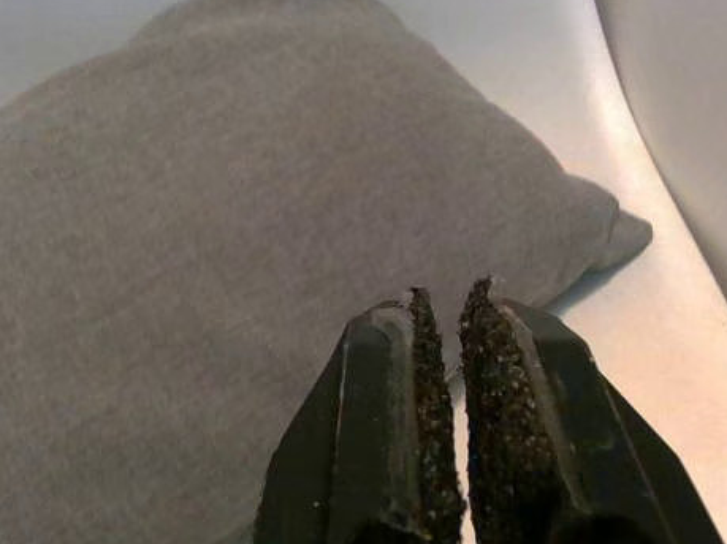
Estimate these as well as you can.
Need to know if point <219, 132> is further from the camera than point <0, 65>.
no
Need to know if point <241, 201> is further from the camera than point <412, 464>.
yes
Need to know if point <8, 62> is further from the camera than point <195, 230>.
yes
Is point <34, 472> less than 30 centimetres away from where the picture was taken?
yes
